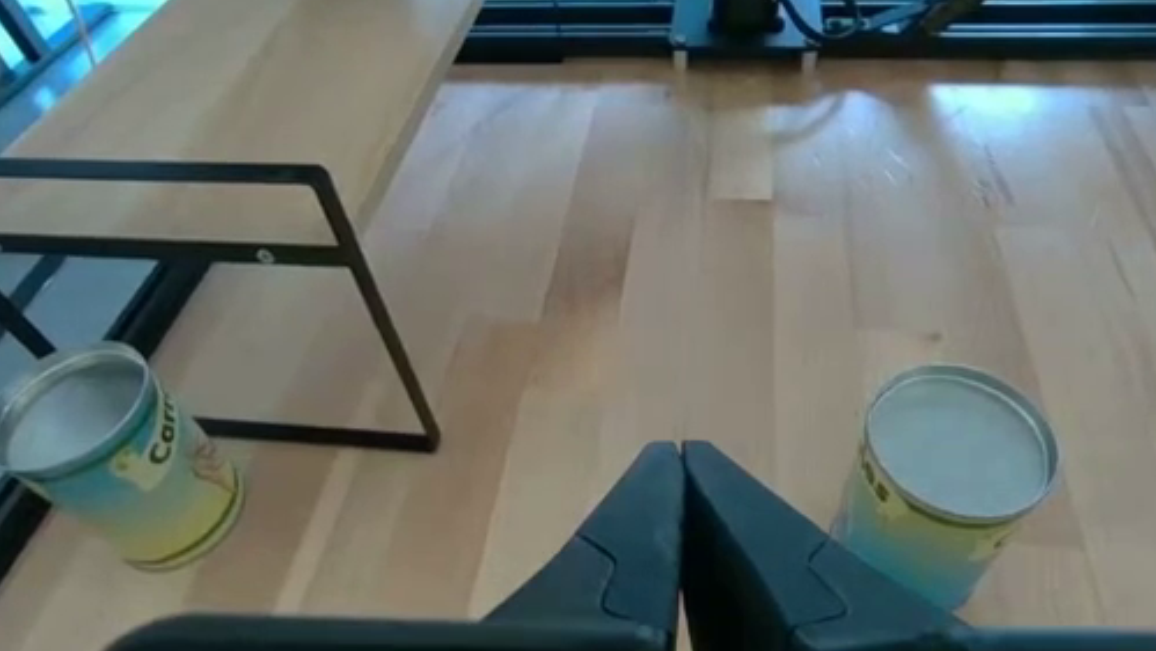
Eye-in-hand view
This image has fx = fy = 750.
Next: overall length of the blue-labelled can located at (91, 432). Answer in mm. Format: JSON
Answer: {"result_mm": 114}
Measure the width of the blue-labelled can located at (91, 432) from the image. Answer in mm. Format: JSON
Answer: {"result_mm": 64}
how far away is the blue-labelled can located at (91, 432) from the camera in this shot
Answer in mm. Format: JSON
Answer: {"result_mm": 320}
